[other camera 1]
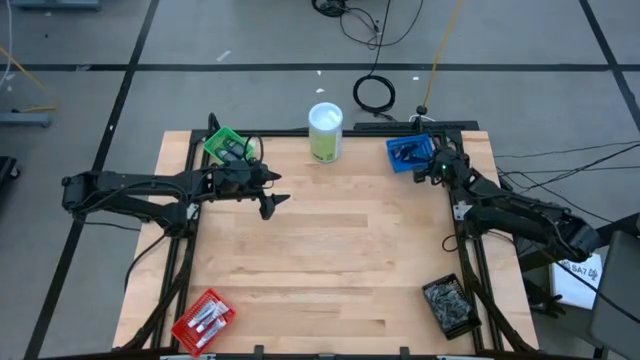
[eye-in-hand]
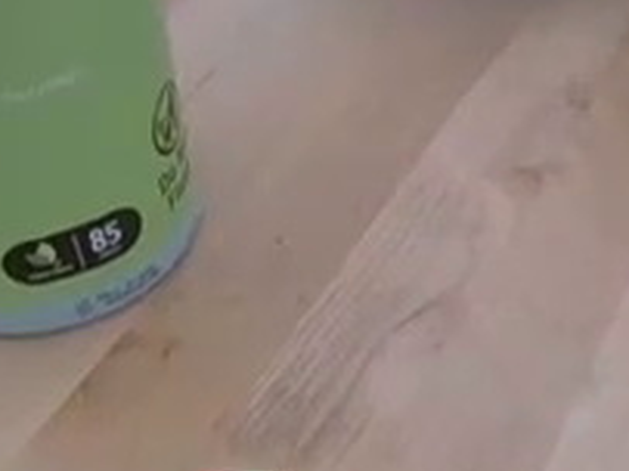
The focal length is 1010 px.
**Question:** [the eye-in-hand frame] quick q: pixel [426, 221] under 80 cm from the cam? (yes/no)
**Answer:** yes

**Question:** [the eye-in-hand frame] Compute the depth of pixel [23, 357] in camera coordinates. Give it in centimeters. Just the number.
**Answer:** 33.9

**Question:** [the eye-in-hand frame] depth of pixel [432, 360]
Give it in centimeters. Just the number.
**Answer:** 32.9

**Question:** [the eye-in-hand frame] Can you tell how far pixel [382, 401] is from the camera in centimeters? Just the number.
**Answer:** 31.9

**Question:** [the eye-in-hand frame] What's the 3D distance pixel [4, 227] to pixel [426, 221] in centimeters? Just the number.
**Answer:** 14.4

